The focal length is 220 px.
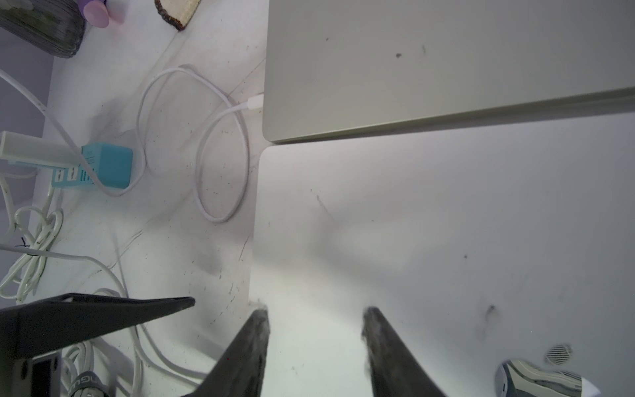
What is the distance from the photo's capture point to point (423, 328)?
0.359 ft

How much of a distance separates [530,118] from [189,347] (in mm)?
284

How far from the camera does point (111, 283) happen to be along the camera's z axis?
27.9 cm

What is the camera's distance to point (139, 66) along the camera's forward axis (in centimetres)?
30.5

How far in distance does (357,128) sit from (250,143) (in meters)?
0.099

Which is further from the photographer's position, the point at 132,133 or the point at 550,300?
the point at 132,133

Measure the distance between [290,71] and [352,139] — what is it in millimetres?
72

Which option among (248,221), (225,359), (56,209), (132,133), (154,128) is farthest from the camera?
(56,209)

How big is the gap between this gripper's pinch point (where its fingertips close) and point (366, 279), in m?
0.042

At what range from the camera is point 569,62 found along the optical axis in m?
0.092

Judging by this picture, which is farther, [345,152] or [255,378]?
[345,152]

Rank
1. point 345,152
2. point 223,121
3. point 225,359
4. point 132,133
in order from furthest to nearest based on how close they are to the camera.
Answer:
1. point 132,133
2. point 223,121
3. point 345,152
4. point 225,359

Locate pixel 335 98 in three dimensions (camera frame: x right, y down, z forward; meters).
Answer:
(0.015, -0.058, 0.143)

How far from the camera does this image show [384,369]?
0.232ft

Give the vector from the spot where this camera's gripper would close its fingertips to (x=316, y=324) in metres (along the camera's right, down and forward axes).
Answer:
(0.002, 0.024, 0.042)

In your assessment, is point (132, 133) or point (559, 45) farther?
point (132, 133)

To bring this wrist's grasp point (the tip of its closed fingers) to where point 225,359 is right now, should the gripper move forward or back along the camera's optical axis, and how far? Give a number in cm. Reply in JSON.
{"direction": "back", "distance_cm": 2.8}

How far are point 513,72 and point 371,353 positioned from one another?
129mm

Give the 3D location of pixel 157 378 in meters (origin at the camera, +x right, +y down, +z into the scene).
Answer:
(-0.152, 0.167, 0.217)

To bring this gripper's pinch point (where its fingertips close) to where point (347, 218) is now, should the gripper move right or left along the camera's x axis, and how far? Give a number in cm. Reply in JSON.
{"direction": "right", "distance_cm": 2.0}

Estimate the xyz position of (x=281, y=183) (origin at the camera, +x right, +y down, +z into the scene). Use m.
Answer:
(-0.023, -0.008, 0.161)

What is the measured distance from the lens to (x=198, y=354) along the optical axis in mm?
195

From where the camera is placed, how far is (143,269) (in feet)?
0.820

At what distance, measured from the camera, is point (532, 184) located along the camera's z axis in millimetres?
96

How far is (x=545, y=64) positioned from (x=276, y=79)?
151 millimetres

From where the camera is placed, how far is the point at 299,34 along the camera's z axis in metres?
0.163

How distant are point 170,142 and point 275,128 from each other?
0.511 feet
